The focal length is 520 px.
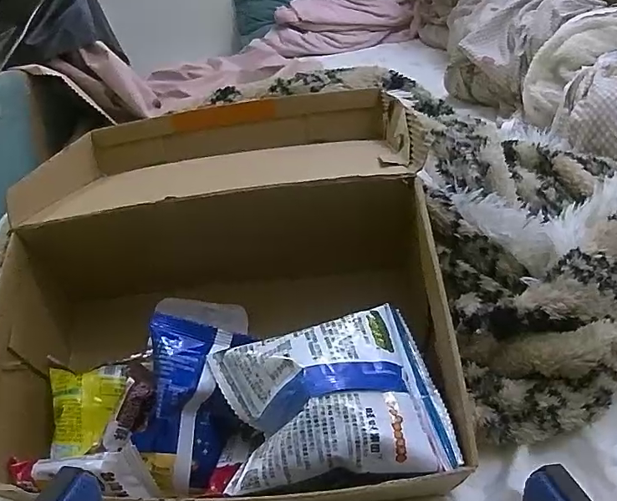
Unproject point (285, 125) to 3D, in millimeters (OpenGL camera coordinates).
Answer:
(-21, 118, -474)

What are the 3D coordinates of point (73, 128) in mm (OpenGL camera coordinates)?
(-538, 298, -1089)

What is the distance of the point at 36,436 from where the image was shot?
30.4cm

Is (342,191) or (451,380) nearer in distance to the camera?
(451,380)

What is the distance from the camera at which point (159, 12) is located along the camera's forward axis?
1530mm

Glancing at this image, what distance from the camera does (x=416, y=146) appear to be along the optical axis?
1.103 feet

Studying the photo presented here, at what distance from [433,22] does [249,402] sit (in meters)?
1.340

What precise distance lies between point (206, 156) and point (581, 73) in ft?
1.467

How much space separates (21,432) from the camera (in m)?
0.289

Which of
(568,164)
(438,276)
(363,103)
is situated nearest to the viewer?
(438,276)

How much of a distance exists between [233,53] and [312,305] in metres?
1.438

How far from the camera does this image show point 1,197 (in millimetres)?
729

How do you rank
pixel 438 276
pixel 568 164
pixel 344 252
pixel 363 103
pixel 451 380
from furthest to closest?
pixel 363 103, pixel 568 164, pixel 344 252, pixel 438 276, pixel 451 380

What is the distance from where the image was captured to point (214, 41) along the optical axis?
5.255 ft

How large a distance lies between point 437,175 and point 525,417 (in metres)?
0.218

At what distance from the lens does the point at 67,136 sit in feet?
3.514

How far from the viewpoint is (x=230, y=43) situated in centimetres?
161.2

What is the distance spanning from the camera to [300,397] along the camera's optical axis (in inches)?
9.25

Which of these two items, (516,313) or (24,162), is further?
(24,162)

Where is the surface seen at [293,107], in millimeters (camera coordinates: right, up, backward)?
(-14, 134, -470)

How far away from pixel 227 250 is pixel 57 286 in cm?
14.4

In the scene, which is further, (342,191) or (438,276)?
(342,191)

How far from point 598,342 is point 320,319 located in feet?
0.638
